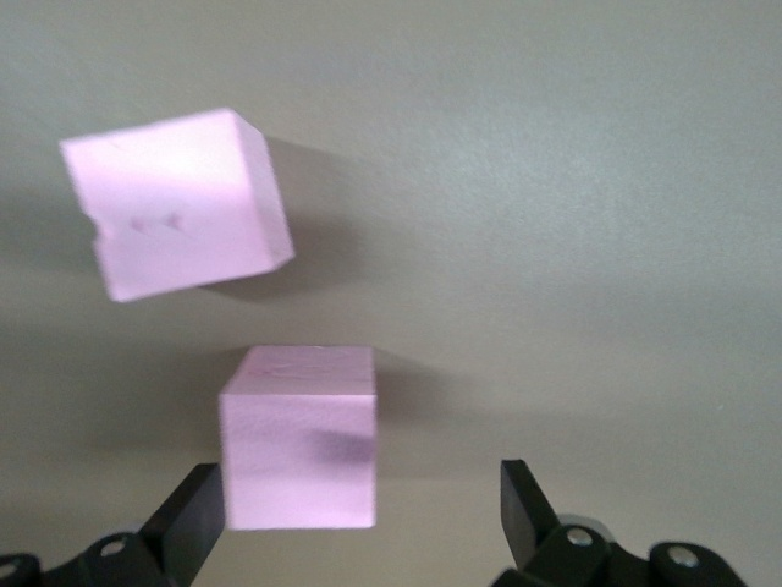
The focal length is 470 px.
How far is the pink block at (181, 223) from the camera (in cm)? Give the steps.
True span ≈ 6.0 cm
Edges: (161, 122), (194, 285)
Span in the image = √((194 − 161)² + (285 − 122)²) = 166 px
Distance from the camera = focal length × true span ÷ span in the image = 470 × 6.0 ÷ 166 = 17.0 cm
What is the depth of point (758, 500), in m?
0.277
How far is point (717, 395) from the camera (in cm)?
26.3
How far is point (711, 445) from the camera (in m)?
0.269
